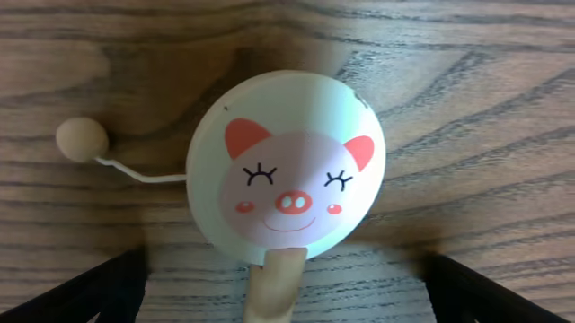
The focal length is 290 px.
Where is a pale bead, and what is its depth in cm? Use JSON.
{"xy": [81, 140], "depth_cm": 8.1}
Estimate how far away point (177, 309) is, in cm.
10.3
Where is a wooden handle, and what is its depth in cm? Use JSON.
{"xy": [272, 292], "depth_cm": 8.0}
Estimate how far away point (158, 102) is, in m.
0.08
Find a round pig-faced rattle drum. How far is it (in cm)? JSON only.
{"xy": [287, 166], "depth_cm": 6.8}
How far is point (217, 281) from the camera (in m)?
0.10
